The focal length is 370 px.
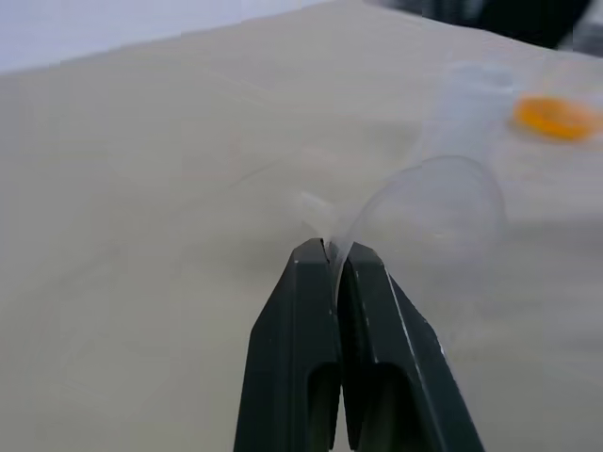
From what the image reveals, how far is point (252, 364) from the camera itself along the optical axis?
61 mm

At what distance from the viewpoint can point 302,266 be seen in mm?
75

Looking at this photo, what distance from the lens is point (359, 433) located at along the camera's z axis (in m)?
0.066

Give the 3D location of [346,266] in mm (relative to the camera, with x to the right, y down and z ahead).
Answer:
(9, 8, 77)

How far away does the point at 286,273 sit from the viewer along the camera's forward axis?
7.5 centimetres

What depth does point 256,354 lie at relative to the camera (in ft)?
0.203

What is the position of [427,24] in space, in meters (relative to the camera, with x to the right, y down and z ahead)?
(0.305, -0.497, 0.894)

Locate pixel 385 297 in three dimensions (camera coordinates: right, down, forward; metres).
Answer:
(0.015, 0.013, 0.068)

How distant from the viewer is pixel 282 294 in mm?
69

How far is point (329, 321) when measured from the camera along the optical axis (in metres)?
0.062

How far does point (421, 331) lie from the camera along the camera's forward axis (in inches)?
2.52

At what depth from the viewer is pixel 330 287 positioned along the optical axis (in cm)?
6.9
